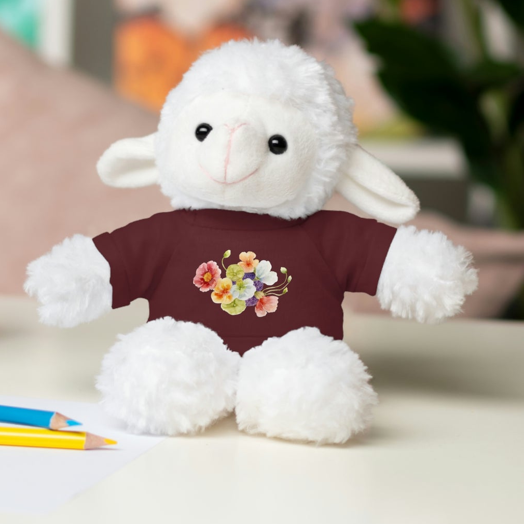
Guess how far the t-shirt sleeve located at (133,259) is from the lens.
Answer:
Looks like 64.5 cm.
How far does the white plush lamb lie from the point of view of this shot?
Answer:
The camera is 63.4 cm from the white plush lamb.
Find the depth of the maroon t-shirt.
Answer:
63.3 cm from the camera.
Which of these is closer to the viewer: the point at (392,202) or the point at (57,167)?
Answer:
Should be the point at (392,202).
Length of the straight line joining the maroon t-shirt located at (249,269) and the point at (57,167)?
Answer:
Just about 39.2 cm.
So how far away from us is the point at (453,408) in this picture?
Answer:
I'd estimate 66.9 cm.
